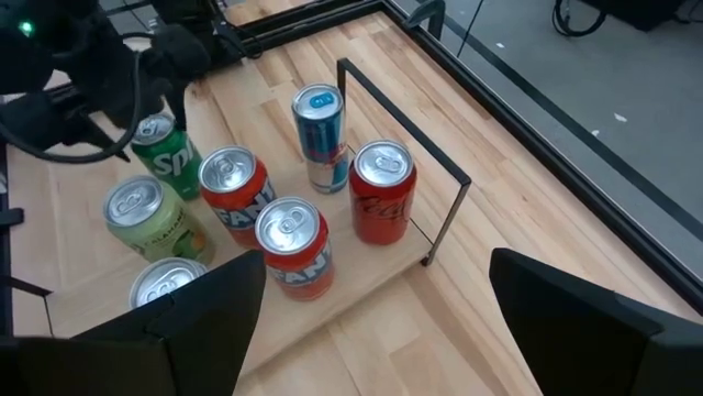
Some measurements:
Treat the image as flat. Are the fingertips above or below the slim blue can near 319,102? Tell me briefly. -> In the image, the fingertips are below the slim blue can near 319,102.
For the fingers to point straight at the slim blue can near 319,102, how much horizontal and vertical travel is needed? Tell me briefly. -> Just 1.6 inches left and 0.8 inches up.
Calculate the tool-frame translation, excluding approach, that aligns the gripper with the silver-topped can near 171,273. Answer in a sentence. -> It's 6.1 inches left and 3.9 inches down.
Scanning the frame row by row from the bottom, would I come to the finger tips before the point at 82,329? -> No.
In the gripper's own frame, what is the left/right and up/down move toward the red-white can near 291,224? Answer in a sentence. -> It's 2.4 inches left and 2.8 inches down.
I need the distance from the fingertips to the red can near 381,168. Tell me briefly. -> About 8.9 inches.
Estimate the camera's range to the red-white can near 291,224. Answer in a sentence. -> I'd estimate 11.9 inches.
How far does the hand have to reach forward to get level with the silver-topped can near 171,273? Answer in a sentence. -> The silver-topped can near 171,273 is 5.9 inches ahead.
